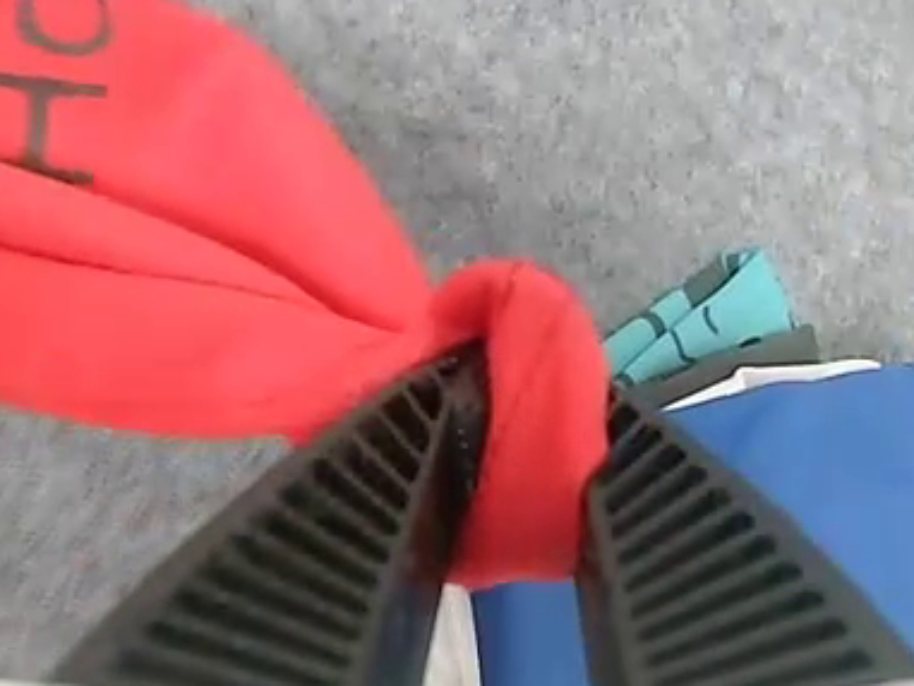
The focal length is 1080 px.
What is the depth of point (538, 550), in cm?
11.9
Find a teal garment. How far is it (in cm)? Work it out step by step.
Location: (730, 305)
Edges: (681, 286), (707, 355)
Size in pixels = √((707 - 681)² + (355 - 286)²) = 74 px
Real size ≈ 2.5 cm
Depth = focal length × real size / size in pixels = 1080 × 2.5 / 74 = 36.5 cm
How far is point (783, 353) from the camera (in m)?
0.36
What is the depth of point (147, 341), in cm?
14.8
